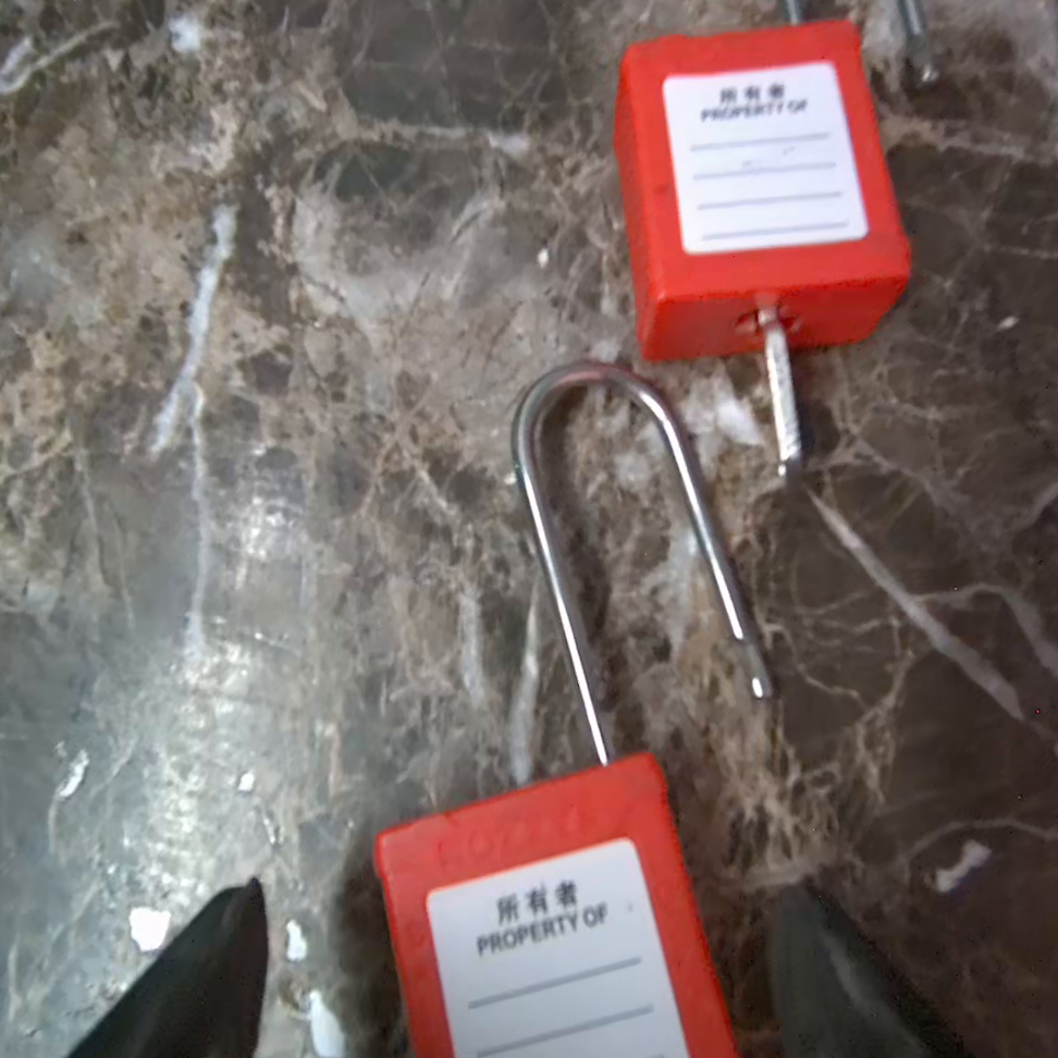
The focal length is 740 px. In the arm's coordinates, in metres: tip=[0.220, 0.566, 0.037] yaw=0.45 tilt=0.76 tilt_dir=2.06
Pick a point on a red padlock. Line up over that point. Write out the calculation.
Red padlock: pixel (567, 1019)
Spot straight below the gripper: (503, 926)
Offset right in the image ~ 0.008 m
Offset up in the image ~ -0.009 m
Image right, in the arm's axes = (cos(yaw), sin(yaw)) = (cos(0.45), sin(0.45)) = (0.900, 0.435)
Image up, in the arm's axes = (-sin(yaw), cos(yaw)) = (-0.435, 0.900)
Move = offset right * image right + offset up * image up = 0.008 * (0.900, 0.435) + (-0.009) * (-0.435, 0.900) = (0.011, -0.005) m
Target = tip + move = (0.220, 0.566) + (0.011, -0.005) = (0.231, 0.561) m
Distance to move = sqrt(0.011**2 + (-0.005)**2) = 0.012 m
Already lined up (within 0.02 m)? 0.012 < 0.02, so yes
